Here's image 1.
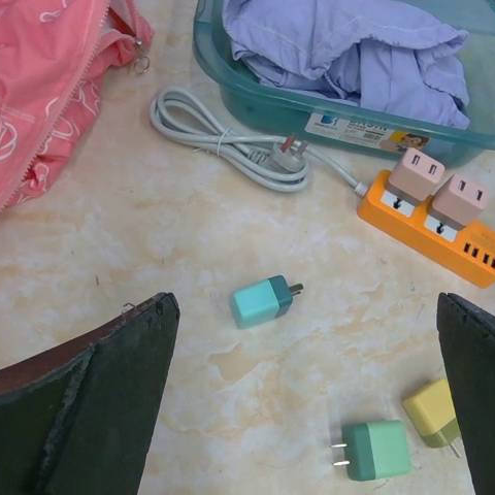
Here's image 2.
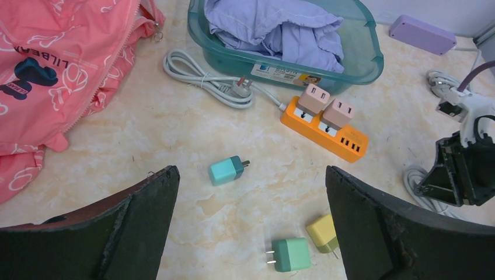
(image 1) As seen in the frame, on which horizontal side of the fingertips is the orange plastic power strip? Right
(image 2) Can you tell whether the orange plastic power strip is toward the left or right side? Right
